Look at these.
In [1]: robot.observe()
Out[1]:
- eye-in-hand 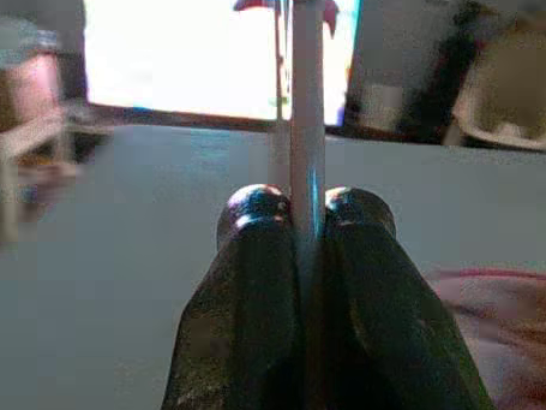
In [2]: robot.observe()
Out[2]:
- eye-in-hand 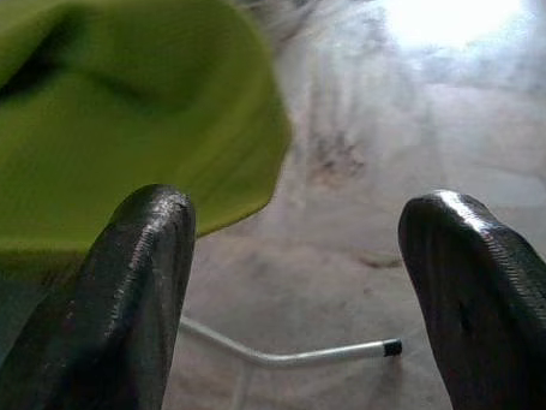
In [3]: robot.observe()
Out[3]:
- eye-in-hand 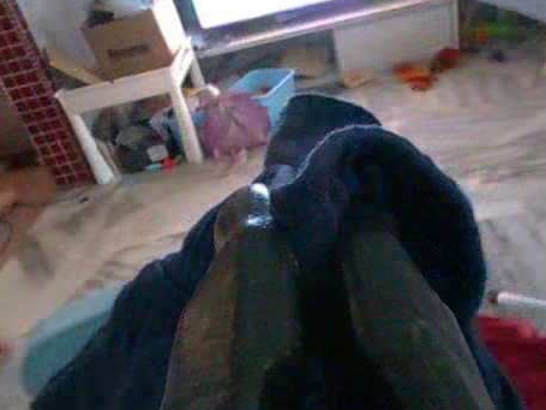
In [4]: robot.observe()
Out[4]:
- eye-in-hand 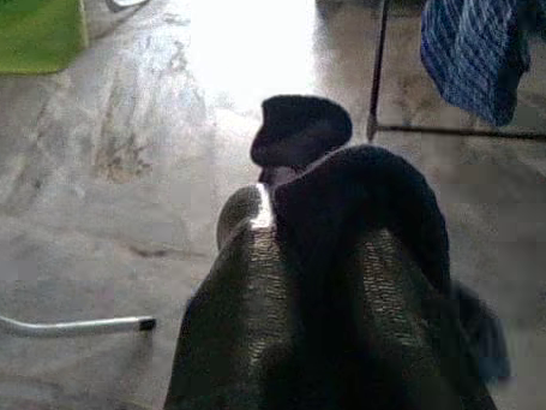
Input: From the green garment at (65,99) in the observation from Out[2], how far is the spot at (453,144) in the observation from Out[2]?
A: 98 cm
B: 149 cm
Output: A: 98 cm
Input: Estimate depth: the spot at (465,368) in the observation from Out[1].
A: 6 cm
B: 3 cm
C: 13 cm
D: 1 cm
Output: A: 6 cm
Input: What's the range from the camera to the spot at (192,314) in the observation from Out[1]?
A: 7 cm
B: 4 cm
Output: A: 7 cm
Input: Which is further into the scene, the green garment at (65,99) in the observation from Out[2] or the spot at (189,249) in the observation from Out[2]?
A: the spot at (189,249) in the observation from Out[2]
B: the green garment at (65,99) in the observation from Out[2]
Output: B: the green garment at (65,99) in the observation from Out[2]
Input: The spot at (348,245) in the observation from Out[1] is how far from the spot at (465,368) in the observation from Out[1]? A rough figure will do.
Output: 2 cm.
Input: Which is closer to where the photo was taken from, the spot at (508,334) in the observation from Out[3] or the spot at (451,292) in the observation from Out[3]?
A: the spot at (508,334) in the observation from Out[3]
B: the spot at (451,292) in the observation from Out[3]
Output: B: the spot at (451,292) in the observation from Out[3]
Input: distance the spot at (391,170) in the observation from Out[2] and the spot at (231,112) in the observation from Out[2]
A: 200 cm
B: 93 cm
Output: B: 93 cm
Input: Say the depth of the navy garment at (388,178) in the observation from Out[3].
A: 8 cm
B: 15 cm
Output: A: 8 cm
